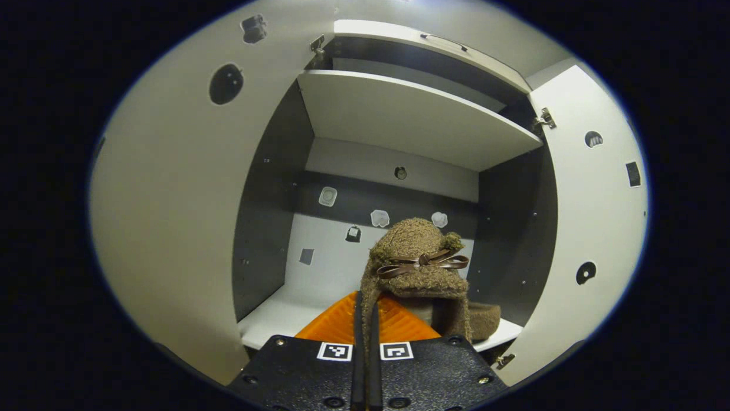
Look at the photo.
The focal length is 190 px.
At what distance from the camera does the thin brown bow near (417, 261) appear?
13.1 centimeters
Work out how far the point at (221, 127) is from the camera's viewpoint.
10.1 centimeters
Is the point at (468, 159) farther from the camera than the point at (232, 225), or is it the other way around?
The point at (468, 159)
